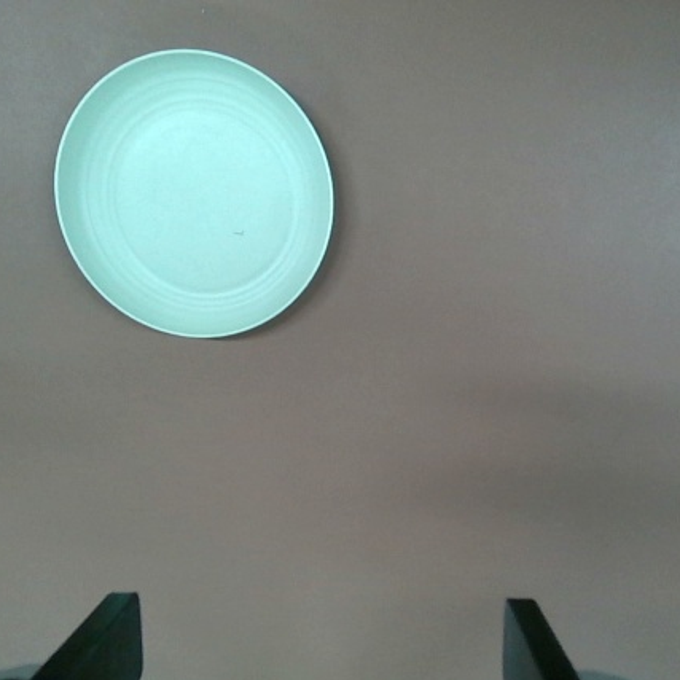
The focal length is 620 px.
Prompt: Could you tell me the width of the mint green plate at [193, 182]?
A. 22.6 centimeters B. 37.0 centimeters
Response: A. 22.6 centimeters

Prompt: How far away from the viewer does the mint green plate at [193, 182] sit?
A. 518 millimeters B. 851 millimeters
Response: A. 518 millimeters

